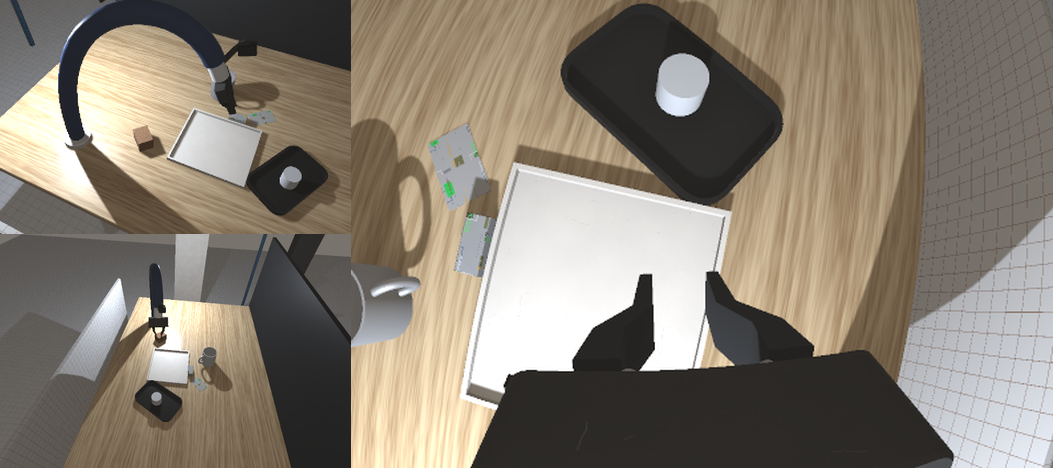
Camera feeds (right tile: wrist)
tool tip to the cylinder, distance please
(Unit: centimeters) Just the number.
28.3
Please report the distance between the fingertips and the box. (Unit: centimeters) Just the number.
28.6
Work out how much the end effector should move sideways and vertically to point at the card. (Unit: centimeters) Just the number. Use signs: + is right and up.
(-22.0, +1.8)
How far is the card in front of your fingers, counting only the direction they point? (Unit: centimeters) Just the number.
26.9
